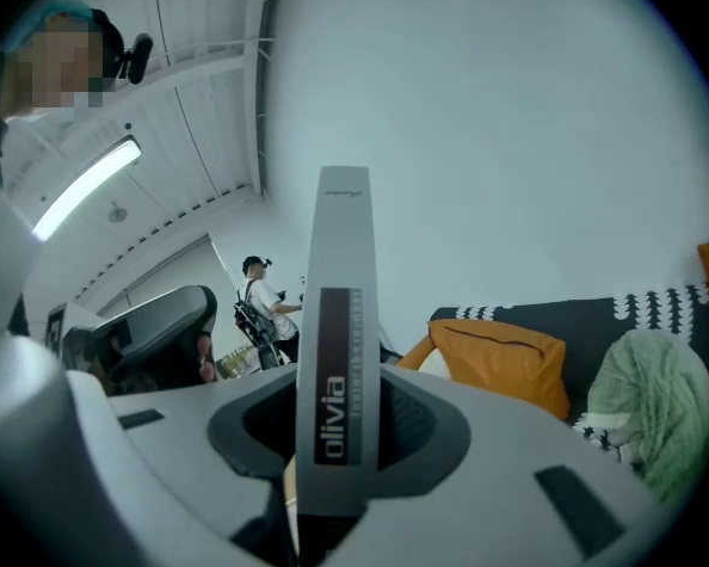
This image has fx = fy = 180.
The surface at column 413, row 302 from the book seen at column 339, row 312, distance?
Roughly 41.4 inches.
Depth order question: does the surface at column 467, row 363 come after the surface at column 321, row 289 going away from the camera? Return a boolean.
True
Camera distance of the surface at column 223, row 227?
Estimated at 85.1 inches.
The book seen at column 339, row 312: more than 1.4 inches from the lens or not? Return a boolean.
True
